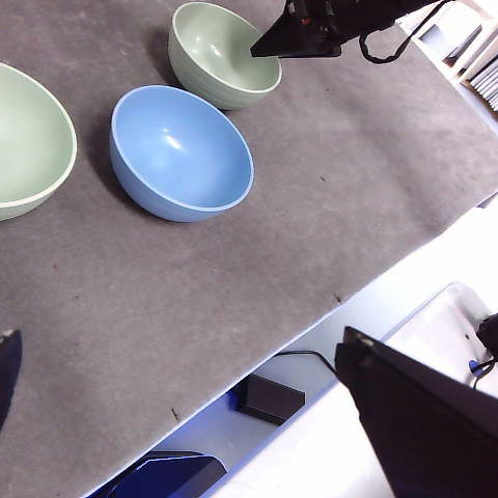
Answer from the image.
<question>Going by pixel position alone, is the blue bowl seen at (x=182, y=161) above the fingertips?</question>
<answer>yes</answer>
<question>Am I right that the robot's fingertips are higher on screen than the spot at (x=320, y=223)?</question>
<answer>no</answer>
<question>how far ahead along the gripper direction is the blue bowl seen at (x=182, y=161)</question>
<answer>0.365 m</answer>
